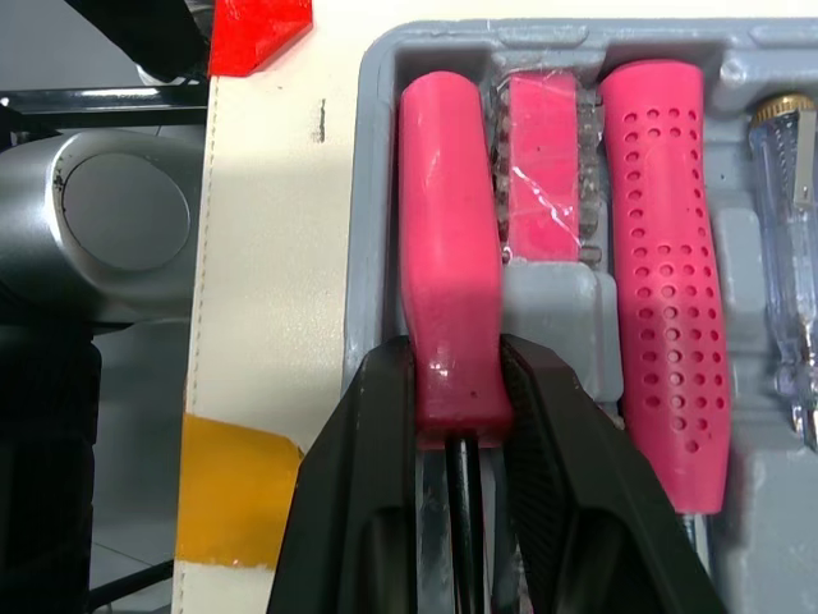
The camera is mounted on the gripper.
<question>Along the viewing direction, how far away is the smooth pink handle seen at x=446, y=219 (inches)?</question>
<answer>The depth is 4 in.</answer>
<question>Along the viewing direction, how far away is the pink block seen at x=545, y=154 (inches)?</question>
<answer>The depth is 4 in.</answer>
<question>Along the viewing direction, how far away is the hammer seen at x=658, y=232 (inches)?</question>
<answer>The depth is 4 in.</answer>
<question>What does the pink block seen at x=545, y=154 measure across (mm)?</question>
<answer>The pink block seen at x=545, y=154: about 16 mm.</answer>
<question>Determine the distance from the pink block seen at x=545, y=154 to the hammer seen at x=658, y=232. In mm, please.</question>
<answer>Best guess: 29 mm.</answer>
